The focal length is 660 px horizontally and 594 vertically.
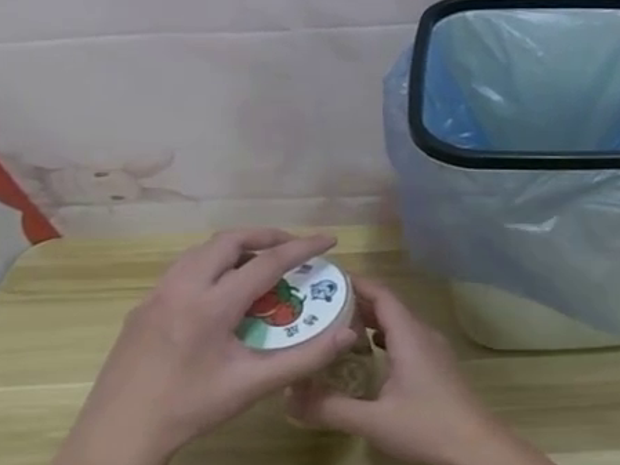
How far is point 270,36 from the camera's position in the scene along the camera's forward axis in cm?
56.9

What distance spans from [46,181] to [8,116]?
8.2 cm

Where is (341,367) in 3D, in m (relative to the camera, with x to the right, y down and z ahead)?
(0.026, 0.108, 0.518)

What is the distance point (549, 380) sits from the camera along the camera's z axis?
1.735 ft

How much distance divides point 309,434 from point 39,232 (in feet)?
1.26

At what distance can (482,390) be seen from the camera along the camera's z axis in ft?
1.78

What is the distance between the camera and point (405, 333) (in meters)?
0.43

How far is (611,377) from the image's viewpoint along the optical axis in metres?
0.51

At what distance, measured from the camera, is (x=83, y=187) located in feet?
2.36

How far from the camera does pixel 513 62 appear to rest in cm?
50.2

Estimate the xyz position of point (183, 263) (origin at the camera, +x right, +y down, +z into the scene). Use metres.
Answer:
(-0.069, 0.018, 0.438)

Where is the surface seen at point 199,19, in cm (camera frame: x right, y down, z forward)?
(-8.4, -18.7, 56.0)

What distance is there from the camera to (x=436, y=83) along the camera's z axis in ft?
1.53

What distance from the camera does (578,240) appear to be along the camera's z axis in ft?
1.18
